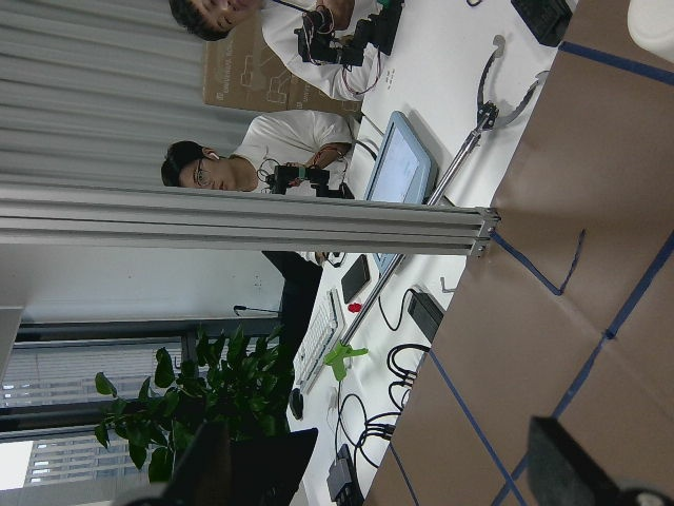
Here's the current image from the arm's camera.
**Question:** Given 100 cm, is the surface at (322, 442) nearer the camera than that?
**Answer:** No.

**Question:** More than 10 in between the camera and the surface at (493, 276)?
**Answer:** Yes.

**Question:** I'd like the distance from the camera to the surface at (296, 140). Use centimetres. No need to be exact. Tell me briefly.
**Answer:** From the lens, the surface at (296, 140) is about 159 cm away.

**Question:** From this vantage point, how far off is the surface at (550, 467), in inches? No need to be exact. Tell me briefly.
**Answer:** From where the picture was taken, the surface at (550, 467) is about 5 in away.

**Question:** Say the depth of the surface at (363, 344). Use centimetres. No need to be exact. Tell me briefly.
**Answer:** Looking through the camera, the surface at (363, 344) is about 123 cm away.

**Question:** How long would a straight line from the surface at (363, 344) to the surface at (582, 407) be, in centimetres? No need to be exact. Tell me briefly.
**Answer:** Straight-line distance, the surface at (363, 344) to the surface at (582, 407): 73 cm.

